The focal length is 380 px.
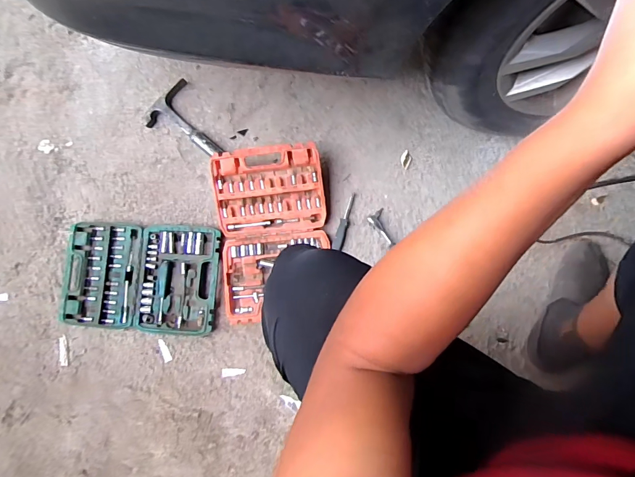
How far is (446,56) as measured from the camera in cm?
54.5

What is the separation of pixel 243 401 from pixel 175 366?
0.610 feet

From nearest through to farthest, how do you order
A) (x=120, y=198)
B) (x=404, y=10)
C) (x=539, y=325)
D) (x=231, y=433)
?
(x=404, y=10), (x=539, y=325), (x=231, y=433), (x=120, y=198)

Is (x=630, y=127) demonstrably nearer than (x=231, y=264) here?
Yes

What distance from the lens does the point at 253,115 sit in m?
0.958

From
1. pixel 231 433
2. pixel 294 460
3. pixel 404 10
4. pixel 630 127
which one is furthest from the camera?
pixel 231 433

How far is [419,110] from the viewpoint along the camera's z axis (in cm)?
89.3

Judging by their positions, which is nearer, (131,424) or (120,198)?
(131,424)

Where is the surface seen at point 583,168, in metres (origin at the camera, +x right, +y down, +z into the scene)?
(0.154, -0.040, 0.215)

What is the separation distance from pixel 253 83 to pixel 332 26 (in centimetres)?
56.6

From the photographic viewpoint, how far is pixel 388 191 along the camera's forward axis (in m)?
0.882

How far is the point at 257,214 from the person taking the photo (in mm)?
886

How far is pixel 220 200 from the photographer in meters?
0.892

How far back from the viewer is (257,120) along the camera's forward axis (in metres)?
0.956

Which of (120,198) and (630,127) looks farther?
(120,198)

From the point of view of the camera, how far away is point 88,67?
3.431 feet

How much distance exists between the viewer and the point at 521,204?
9.29 inches

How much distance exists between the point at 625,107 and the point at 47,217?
1.197 metres

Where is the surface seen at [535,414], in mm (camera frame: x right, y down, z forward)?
(262, 211, 446)

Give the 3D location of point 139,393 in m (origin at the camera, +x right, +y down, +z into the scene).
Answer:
(-0.424, 0.369, 0.910)

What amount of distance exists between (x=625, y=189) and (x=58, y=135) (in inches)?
55.55

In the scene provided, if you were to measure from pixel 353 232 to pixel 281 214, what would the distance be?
0.173 m

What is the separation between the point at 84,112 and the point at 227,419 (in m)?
0.879
